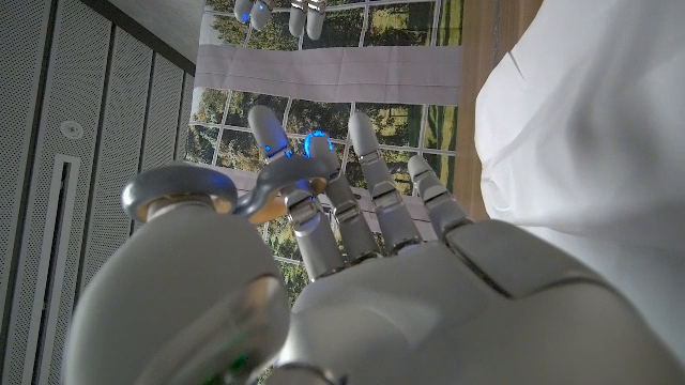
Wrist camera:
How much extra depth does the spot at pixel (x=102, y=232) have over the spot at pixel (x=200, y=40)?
34.5 centimetres
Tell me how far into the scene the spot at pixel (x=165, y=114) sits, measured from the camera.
142.9 centimetres
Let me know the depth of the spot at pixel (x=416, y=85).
65.8 centimetres
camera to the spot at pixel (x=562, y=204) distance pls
17.4 centimetres
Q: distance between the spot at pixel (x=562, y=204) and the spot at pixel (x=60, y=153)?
160.4 centimetres
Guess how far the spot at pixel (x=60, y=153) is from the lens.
101.9 centimetres
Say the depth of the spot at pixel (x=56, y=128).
100.4 centimetres
